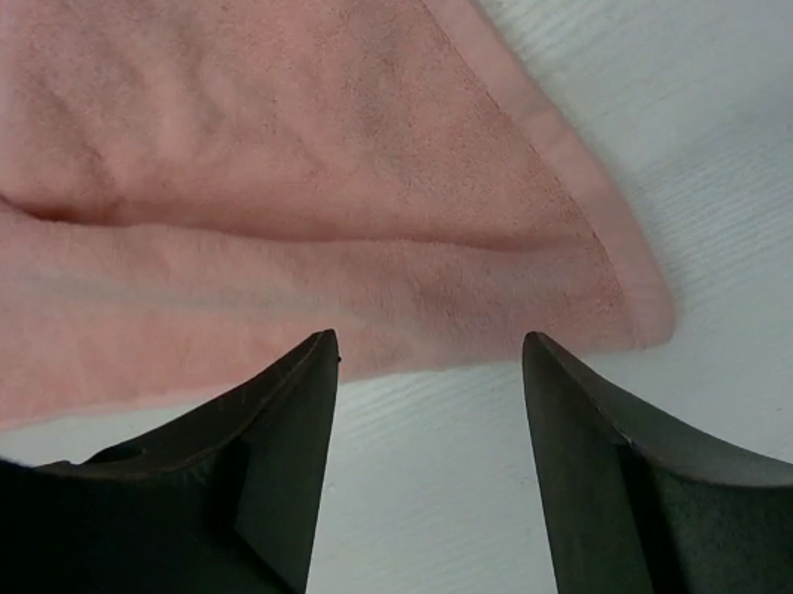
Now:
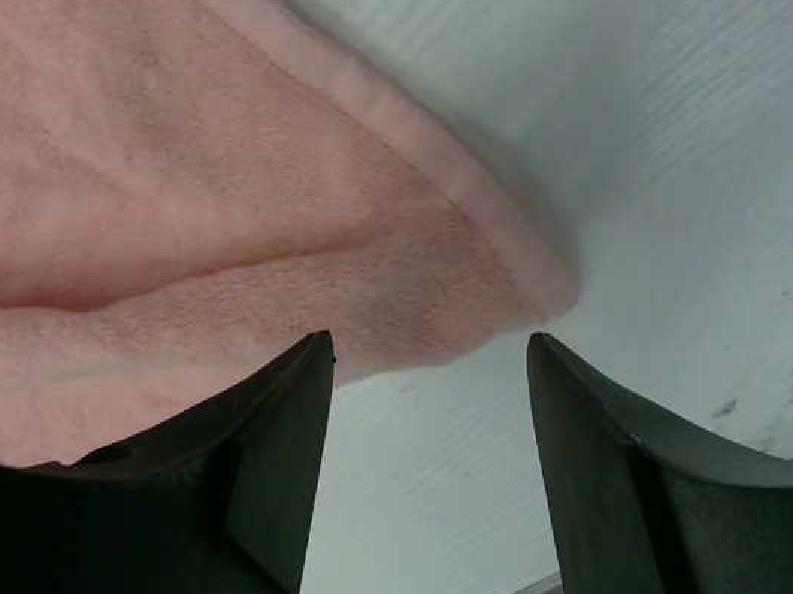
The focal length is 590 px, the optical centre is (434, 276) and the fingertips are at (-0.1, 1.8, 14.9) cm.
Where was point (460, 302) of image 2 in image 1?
[581, 316]
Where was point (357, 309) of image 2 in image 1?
[497, 299]
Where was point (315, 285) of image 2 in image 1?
[473, 269]
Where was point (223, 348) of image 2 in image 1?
[381, 299]
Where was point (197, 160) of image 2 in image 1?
[396, 153]
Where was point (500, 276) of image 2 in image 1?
[618, 302]
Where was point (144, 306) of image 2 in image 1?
[322, 250]
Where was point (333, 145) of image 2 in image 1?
[512, 168]
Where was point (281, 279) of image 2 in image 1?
[446, 258]
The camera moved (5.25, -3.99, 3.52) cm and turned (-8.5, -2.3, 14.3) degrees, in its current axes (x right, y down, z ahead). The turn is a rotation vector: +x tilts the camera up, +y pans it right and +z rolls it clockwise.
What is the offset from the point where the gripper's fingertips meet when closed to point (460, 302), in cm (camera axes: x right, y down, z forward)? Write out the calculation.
Same point in image 1: (581, 316)
Lens distortion: small
With the camera's turn undone = (581, 316) rotated by (8.5, 2.3, -14.3) degrees = (602, 188)
Disparity in x = 602 − 460 = 142 px
Pixels from centre = 602 − 434 = 168 px
Depth = (focal length × move right − pixels from centre × move ahead) ÷ disparity = (590 × 5.25 − 168 × 3.52) ÷ 142 = (3097.5 − 591.36) ÷ 142 = 2506.14 ÷ 142 = 17.6 cm
Right of the camera = (x − centre x) × depth ÷ focal length = (460 − 434) × 17.6 ÷ 590 = 0.8 cm
Down from the camera = (y − centre y) × depth ÷ focal length = (302 − 276) × 17.6 ÷ 590 = 0.8 cm
Offset = (right, down, depth) − fingertips = (0.8, 0.8, 17.6) − (-0.1, 1.8, 14.9) = (0.9, -1.0, 2.7) cm
Between the fingers? no
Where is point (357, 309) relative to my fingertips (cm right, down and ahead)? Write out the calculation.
Same point in image 1: (497, 299)
Lens distortion: small
With the camera's turn undone = (497, 299) rotated by (8.5, 2.3, -14.3) degrees = (514, 192)
Disparity in x = 514 − 357 = 157 px
Pixels from centre = 514 − 434 = 80 px
Depth = (focal length × move right − pixels from centre × move ahead) ÷ disparity = (590 × 5.25 − 80 × 3.52) ÷ 157 = (3097.5 − 281.6) ÷ 157 = 2815.9 ÷ 157 = 17.9 cm
Right of the camera = (x − centre x) × depth ÷ focal length = (357 − 434) × 17.9 ÷ 590 = -2.3 cm
Down from the camera = (y − centre y) × depth ÷ focal length = (309 − 276) × 17.9 ÷ 590 = 1.0 cm
Offset = (right, down, depth) − fingertips = (-2.3, 1.0, 17.9) − (-0.1, 1.8, 14.9) = (-2.2, -0.8, 3.0) cm
Between the fingers? no
